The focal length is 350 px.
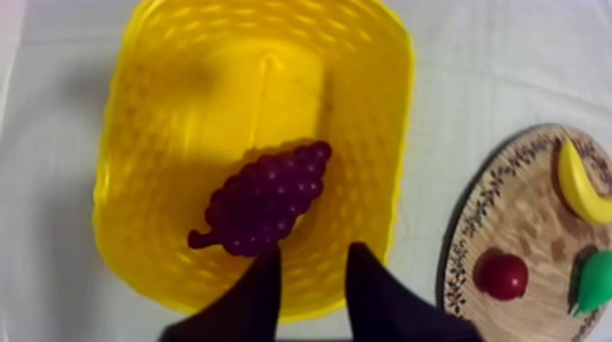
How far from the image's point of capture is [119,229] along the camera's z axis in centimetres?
21.8

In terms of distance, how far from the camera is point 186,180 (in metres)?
0.31

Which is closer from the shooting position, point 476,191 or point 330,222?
point 330,222

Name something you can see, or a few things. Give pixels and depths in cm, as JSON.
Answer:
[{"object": "yellow basket", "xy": [109, 164], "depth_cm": 20.5}]

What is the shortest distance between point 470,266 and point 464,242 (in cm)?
2.9

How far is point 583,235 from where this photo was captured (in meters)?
0.35

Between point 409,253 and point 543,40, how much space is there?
0.31 metres

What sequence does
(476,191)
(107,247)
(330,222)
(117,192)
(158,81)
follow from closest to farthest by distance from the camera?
1. (107,247)
2. (117,192)
3. (158,81)
4. (330,222)
5. (476,191)

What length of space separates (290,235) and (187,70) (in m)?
0.18

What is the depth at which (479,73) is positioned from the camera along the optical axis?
1.095ft

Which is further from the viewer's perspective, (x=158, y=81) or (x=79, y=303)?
(x=79, y=303)

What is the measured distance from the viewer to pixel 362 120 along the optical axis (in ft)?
0.90

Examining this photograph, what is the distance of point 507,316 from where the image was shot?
0.34 m

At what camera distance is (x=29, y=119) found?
11.69 inches

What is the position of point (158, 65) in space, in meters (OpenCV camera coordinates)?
(-0.113, -0.084, 0.246)

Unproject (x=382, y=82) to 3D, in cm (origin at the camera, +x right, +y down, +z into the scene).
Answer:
(5.5, -6.7, 24.6)

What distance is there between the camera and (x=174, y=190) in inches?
11.99

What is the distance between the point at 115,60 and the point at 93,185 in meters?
0.13
